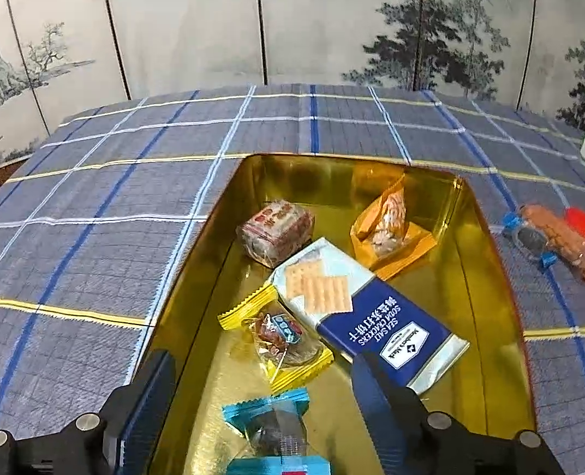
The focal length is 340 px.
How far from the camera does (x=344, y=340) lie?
6.73 inches

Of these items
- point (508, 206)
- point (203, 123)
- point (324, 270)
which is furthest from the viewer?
point (203, 123)

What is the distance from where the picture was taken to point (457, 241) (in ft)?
0.790

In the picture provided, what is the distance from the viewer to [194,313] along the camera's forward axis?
0.182 metres

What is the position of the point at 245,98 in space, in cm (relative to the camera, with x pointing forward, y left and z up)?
(51.0, 7.2, 22.6)

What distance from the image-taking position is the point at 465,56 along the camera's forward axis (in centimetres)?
91.9

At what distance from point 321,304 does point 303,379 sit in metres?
0.044

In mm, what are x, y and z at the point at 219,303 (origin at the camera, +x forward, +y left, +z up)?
(207, 47, -42)

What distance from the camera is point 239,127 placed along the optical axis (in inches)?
16.41

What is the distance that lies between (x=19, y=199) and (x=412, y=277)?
0.456 metres

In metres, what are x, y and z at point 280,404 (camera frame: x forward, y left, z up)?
(0.141, 0.005, -0.076)

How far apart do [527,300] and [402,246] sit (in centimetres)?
11.3

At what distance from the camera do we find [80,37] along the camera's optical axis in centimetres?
86.9

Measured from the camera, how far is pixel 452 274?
0.225 m

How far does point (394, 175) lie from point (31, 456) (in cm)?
26.4

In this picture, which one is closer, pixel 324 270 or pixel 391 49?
pixel 324 270

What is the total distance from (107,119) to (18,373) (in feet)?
1.581

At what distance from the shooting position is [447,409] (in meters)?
0.153

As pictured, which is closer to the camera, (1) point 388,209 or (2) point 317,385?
(2) point 317,385

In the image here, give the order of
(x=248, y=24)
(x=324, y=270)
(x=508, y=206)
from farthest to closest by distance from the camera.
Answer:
(x=248, y=24) → (x=508, y=206) → (x=324, y=270)

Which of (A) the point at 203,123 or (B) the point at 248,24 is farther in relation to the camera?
(B) the point at 248,24

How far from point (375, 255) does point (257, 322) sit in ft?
0.304

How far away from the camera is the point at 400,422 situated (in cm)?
7.2
